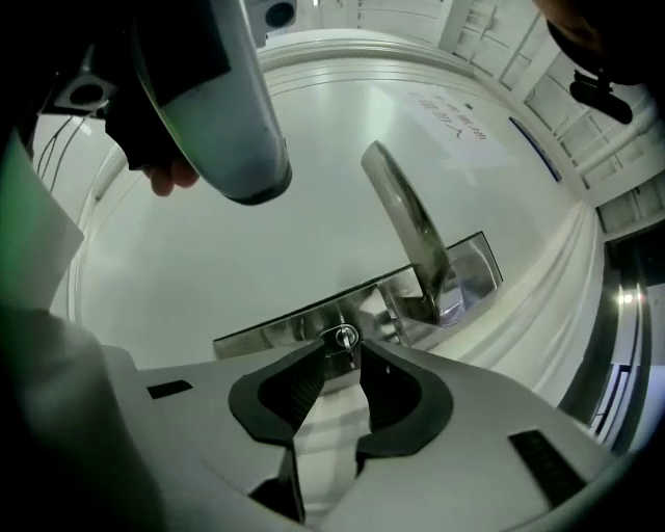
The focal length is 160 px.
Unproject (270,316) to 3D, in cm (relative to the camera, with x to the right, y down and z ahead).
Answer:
(-6.3, 5.0, 14.1)

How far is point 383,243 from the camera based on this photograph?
0.154 meters

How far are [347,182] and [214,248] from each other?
0.177 metres

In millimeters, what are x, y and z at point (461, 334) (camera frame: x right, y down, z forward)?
(127, 70, 125)

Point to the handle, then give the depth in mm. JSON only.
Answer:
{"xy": [409, 223], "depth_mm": 87}

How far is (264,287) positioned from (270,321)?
3.4 cm

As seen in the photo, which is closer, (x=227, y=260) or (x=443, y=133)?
(x=227, y=260)

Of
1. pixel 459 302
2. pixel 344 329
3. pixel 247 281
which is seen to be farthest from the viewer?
pixel 247 281

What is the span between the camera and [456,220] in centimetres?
15.8

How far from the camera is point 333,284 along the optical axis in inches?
5.76

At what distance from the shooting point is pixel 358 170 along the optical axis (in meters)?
0.175

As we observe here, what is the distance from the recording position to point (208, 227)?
167mm

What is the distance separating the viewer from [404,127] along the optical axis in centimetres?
19.3

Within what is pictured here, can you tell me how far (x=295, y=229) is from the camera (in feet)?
0.527

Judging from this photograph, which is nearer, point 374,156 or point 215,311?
point 374,156

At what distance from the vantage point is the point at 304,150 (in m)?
0.186

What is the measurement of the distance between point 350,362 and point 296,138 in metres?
0.288

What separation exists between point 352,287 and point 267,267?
0.088 metres

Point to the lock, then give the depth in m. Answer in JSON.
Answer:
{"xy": [341, 337], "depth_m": 0.123}
